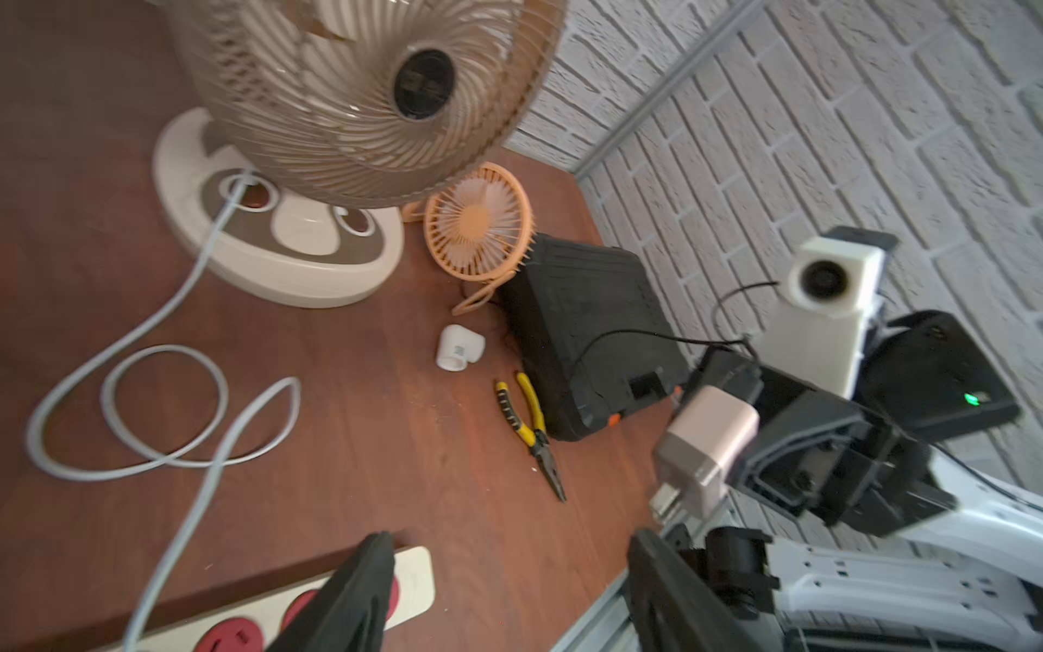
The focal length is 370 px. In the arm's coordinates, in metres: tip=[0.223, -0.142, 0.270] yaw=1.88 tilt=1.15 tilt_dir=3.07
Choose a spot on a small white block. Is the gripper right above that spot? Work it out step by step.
Small white block: at (460, 349)
Spot straight below the gripper: (286, 559)
Gap right in the image ≈ 0.113 m
Gap up in the image ≈ 0.191 m
Image right, in the arm's axes = (cos(yaw), sin(yaw)) = (cos(1.88), sin(1.88)) = (-0.304, 0.953)
Image up, in the arm's axes = (-sin(yaw), cos(yaw)) = (-0.953, -0.304)
Move = gap right × image right + gap up × image up = 0.113 × (-0.304, 0.953) + 0.191 × (-0.953, -0.304) = (-0.216, 0.050) m
New position = tip + move = (0.223, -0.142) + (-0.216, 0.050) = (0.007, -0.092) m
Distance to move = √((-0.216)² + 0.050²) = 0.222 m
Lined up (within 0.02 m)? 0.222 ≥ 0.02, so no
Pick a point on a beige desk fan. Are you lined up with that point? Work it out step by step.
Beige desk fan: at (349, 85)
Spot straight below the gripper: (286, 559)
Gap right in the image ≈ -0.071 m, ignoring height (the point only appears right of the landing spot because of the viewpoint)
Gap up in the image ≈ 0.221 m
Image right, in the arm's axes = (cos(yaw), sin(yaw)) = (cos(1.88), sin(1.88)) = (-0.304, 0.953)
Image up, in the arm's axes = (-sin(yaw), cos(yaw)) = (-0.953, -0.304)
Move = gap right × image right + gap up × image up = -0.071 × (-0.304, 0.953) + 0.221 × (-0.953, -0.304) = (-0.189, -0.135) m
New position = tip + move = (0.223, -0.142) + (-0.189, -0.135) = (0.034, -0.277) m
Distance to move = √((-0.189)² + (-0.135)²) = 0.232 m
Lined up (within 0.02 m)? 0.232 ≥ 0.02, so no
